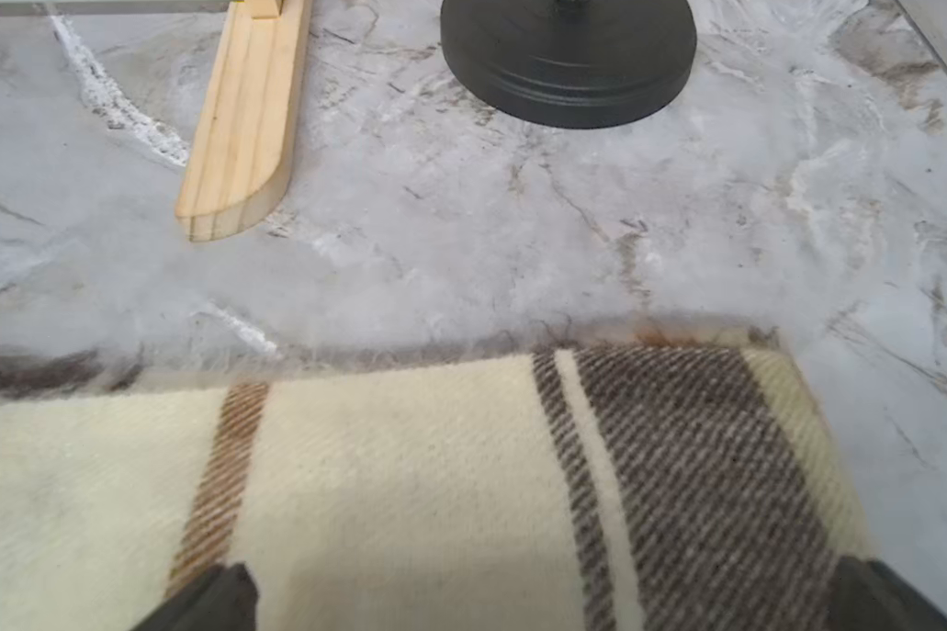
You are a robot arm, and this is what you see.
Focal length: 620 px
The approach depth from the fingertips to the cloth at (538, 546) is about 0.8 in.
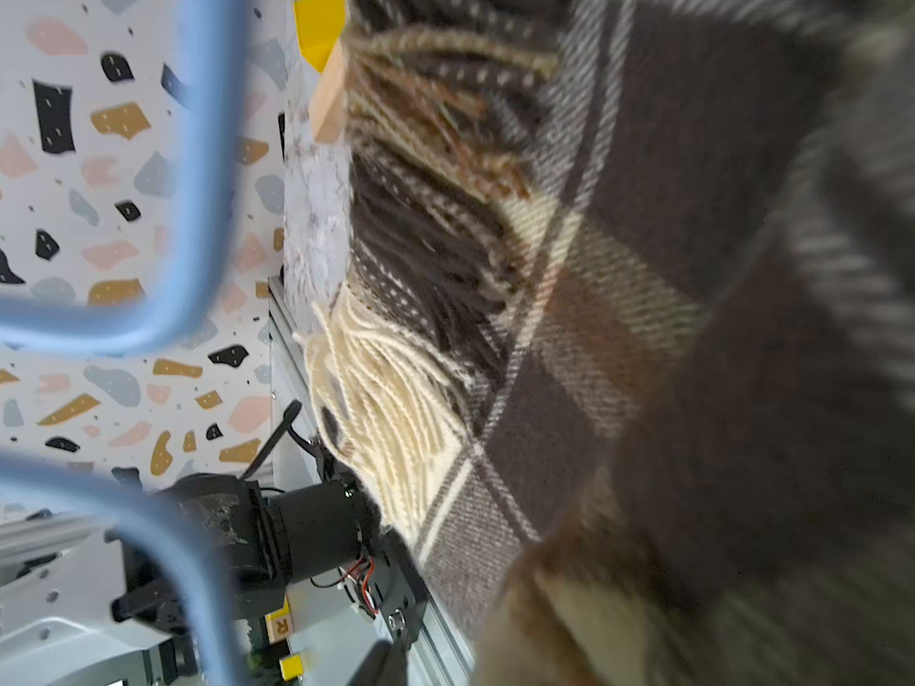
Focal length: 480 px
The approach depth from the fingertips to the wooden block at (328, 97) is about 11.4 in.
